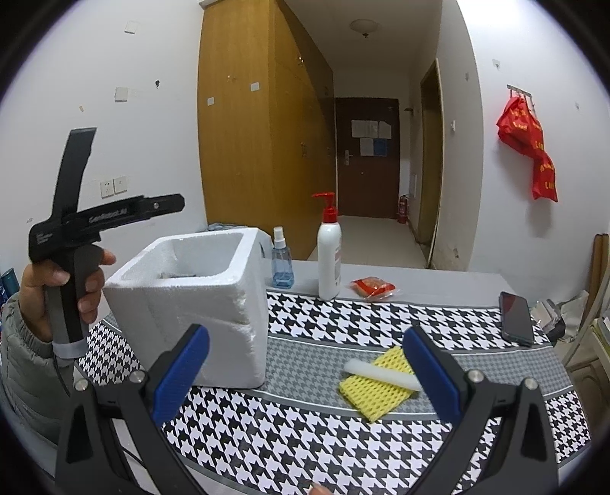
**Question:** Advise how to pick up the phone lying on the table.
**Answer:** Grip it gently by its side edges and avoid pressing hard on the screen.

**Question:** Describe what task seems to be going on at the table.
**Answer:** Handling tabletop items with hand-held grippers

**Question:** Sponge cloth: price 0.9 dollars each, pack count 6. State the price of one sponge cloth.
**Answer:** 0.9 dollars

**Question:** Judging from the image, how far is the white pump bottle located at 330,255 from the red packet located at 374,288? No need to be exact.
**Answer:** 0.1 m.

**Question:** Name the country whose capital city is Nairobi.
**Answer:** Nairobi is the capital of Kenya.

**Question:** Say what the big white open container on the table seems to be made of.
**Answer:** White polystyrene foam

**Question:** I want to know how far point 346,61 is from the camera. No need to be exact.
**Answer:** 2.5 m.

